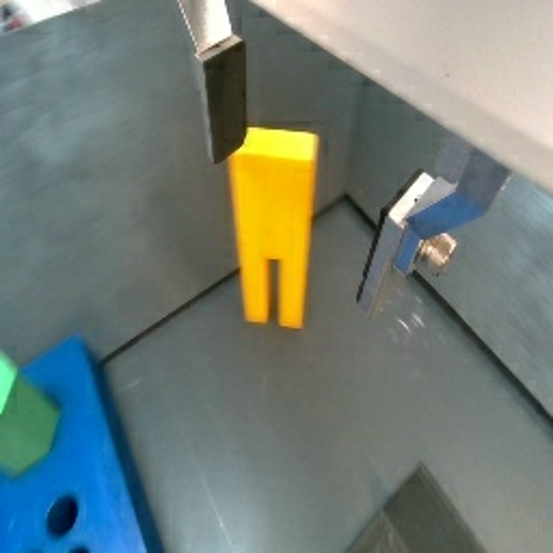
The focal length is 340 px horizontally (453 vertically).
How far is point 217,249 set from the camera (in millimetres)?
338

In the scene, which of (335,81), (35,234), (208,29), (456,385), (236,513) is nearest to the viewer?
(208,29)

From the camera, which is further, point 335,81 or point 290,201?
point 335,81

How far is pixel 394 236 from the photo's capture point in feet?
0.35

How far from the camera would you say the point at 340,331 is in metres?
0.32

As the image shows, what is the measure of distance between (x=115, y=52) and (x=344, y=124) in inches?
9.41

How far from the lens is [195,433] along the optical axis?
281mm

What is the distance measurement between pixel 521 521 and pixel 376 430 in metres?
0.11

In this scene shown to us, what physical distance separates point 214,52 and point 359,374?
235 mm

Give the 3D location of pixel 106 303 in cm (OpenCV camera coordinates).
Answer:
(-14.5, 1.6, 30.0)

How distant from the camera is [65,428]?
0.23 metres

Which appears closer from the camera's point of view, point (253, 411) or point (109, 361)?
point (253, 411)

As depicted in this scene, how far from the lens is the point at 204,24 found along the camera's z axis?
134 millimetres

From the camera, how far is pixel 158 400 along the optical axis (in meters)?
0.29

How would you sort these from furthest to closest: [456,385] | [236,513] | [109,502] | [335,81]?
[335,81]
[456,385]
[236,513]
[109,502]

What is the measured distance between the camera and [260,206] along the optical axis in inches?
9.22

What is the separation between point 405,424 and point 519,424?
3.74 inches

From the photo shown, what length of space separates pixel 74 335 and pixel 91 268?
0.159 feet

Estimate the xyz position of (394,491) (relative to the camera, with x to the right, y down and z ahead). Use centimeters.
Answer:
(9.5, 12.2, 25.8)

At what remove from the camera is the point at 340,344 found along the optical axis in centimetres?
31.6

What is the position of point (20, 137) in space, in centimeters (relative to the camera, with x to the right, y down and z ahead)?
(-19.8, -8.4, 26.5)

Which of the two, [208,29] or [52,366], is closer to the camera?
[208,29]

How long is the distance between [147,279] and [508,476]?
0.32 m
